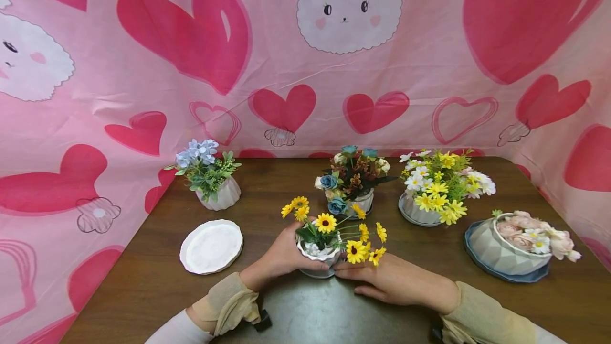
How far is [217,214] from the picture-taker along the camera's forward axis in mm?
569

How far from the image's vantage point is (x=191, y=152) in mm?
489

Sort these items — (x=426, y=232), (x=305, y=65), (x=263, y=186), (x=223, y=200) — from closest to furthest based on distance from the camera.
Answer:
(x=305, y=65)
(x=426, y=232)
(x=223, y=200)
(x=263, y=186)

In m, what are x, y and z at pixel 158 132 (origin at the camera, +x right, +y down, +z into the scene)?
(-0.390, -0.113, 0.582)

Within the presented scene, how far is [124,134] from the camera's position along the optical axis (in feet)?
1.693

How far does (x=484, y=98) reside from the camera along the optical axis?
507 mm

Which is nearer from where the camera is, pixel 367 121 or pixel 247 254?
pixel 247 254

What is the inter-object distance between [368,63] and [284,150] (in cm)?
34.8

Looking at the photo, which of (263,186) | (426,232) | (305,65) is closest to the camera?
(305,65)

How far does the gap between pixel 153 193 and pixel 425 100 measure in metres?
0.740

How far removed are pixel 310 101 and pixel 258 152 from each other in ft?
0.873

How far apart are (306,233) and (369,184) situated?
17.4 cm

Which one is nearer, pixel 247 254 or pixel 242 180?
pixel 247 254

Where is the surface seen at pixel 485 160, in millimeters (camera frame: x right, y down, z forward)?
(519, -34, 640)

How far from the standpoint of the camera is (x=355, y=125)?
57.6cm

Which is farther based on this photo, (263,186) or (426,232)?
(263,186)

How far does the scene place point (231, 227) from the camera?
51.9 cm

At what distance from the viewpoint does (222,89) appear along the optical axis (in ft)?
1.659

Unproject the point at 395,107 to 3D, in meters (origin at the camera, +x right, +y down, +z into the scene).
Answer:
(0.217, -0.170, 0.535)

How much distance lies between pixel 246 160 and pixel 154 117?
274 mm

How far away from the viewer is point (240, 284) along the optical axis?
1.187ft

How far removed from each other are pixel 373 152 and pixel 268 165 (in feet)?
1.168

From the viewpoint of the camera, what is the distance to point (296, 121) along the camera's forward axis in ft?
1.869
